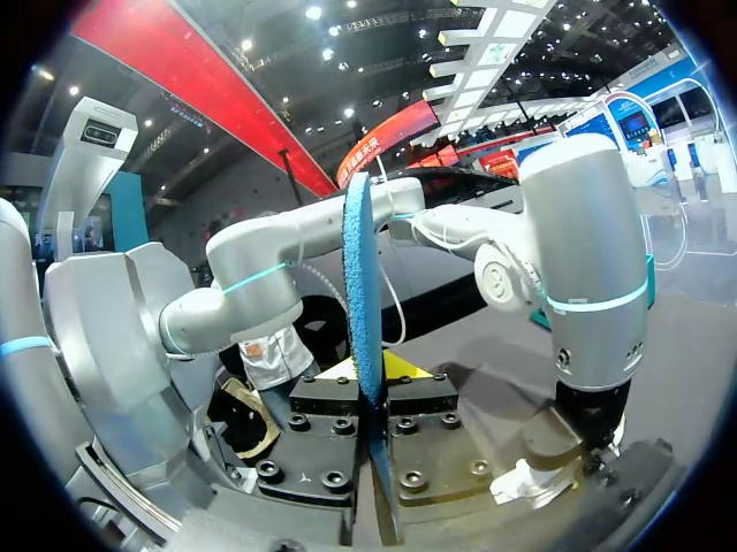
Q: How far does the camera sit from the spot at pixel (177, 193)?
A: ~5.4m
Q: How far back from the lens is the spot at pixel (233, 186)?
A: ~5.7m
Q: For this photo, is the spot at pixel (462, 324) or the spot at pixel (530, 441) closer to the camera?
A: the spot at pixel (530, 441)
